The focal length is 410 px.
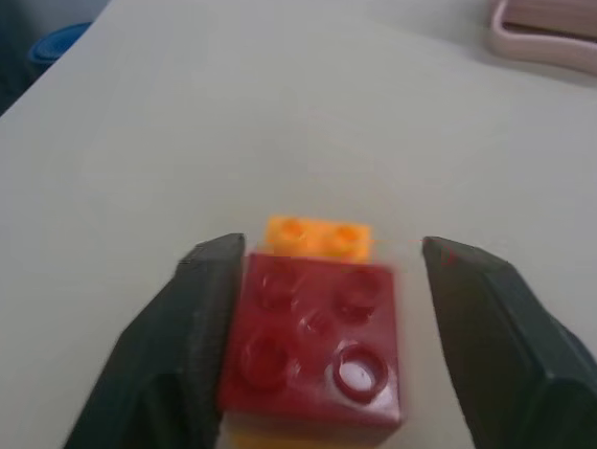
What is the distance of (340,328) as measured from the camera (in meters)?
0.084

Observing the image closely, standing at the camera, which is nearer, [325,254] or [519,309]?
[519,309]

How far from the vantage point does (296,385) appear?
0.248 ft

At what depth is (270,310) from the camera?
0.281 feet

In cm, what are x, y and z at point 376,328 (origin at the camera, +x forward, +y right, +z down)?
(8.4, 1.6, 2.1)

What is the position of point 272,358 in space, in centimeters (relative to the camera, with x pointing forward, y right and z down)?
(7.9, -0.5, 2.6)

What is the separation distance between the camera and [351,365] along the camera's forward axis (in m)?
0.079

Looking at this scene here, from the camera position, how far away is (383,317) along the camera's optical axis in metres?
0.085

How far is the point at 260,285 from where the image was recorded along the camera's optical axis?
89mm

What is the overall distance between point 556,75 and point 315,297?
194mm

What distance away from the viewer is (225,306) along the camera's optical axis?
0.083 metres

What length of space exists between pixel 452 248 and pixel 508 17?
0.192m

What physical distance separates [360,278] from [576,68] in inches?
7.56

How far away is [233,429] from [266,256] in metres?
0.036

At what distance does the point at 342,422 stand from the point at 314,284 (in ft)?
0.093

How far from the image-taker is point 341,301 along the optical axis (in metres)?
0.087

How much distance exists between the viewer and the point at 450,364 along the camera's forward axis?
0.299 feet

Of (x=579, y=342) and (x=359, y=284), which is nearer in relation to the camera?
(x=579, y=342)

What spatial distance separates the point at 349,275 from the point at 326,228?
0.079ft

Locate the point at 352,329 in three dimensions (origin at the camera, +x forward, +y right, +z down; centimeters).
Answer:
(8.4, 1.1, 2.1)
